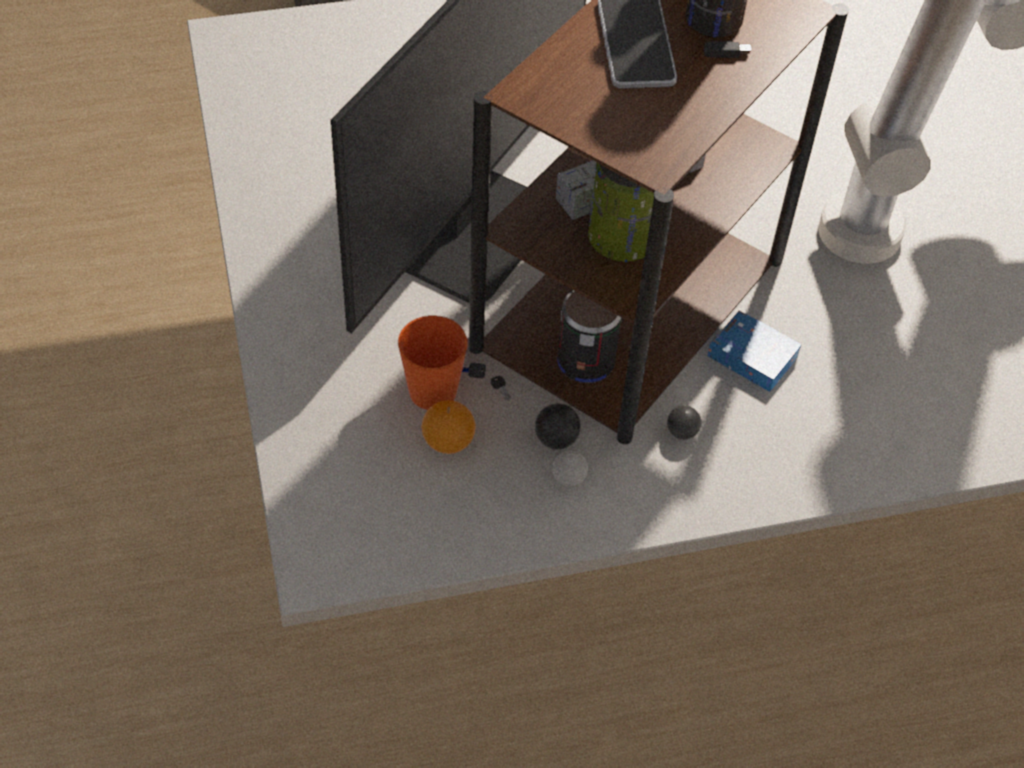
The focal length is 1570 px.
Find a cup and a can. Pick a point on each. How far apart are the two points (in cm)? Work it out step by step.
Cup: pixel (432, 351), depth ≈ 196.4 cm
Can: pixel (587, 339), depth ≈ 191.2 cm
Difference in the image plane ≈ 19.2 cm
Depth difference = 196.4 - 191.2 = 5.2 cm
Distance = √(difference in the image plane² + depth difference²) = √(19.2² + 5.2²) = 19.9 cm
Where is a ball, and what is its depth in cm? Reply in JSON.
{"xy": [570, 468], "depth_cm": 186.9}
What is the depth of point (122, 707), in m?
2.609
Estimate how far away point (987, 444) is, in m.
1.960
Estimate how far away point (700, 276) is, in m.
2.102
